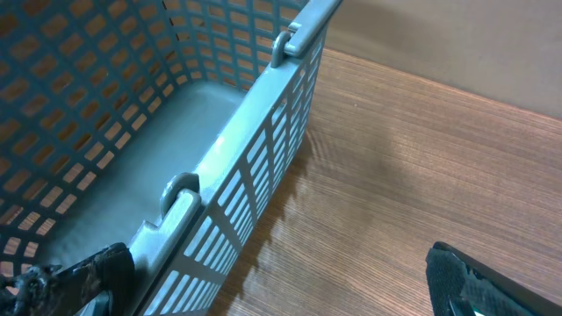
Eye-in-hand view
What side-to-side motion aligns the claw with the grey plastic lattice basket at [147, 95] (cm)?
Left: 20.1 centimetres.
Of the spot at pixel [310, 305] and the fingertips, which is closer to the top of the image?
The fingertips.
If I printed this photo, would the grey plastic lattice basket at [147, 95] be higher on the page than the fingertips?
Yes.
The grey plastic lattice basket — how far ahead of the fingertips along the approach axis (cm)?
About 35.0 centimetres.
